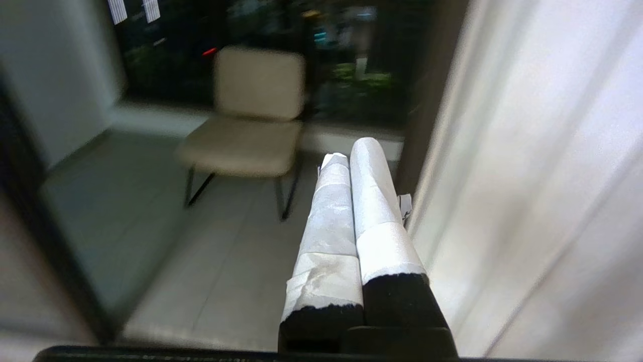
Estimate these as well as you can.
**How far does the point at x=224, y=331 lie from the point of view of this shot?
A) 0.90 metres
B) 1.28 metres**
B)

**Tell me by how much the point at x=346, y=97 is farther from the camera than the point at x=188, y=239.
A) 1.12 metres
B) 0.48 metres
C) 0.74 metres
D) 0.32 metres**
B)

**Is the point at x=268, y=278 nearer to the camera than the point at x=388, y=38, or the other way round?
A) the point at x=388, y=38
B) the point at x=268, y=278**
B)

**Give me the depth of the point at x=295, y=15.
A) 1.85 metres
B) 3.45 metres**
A)

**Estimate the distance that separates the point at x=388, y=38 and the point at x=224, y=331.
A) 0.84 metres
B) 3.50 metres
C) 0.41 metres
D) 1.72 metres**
D)

